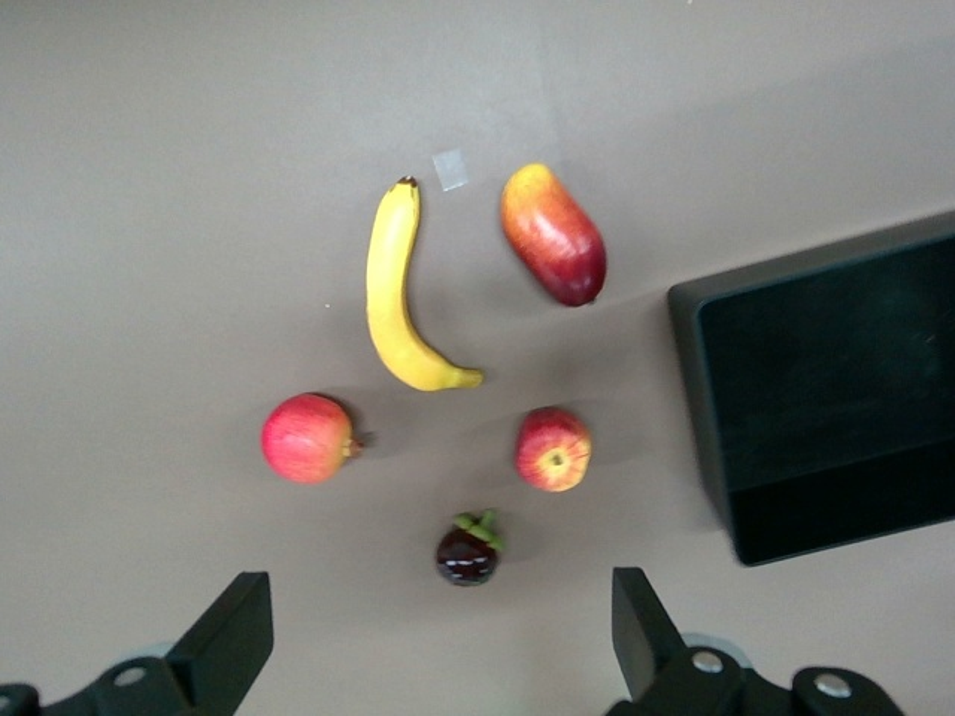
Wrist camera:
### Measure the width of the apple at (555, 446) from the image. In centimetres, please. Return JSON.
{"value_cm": 6.6}

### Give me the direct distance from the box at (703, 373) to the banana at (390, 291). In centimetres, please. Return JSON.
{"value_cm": 26.1}

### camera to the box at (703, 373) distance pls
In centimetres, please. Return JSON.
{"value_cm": 45.0}

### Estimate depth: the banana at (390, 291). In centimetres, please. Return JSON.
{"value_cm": 48.5}

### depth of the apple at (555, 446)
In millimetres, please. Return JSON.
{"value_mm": 498}

